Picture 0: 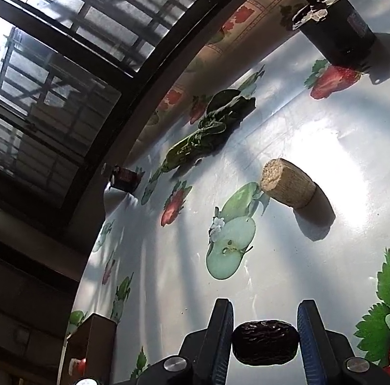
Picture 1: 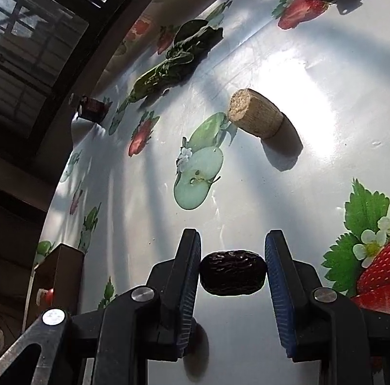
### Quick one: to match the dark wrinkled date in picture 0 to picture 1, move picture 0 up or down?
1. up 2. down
1

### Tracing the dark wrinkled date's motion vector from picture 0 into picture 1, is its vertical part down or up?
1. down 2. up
2

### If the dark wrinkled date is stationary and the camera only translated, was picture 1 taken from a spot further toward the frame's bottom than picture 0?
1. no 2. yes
2

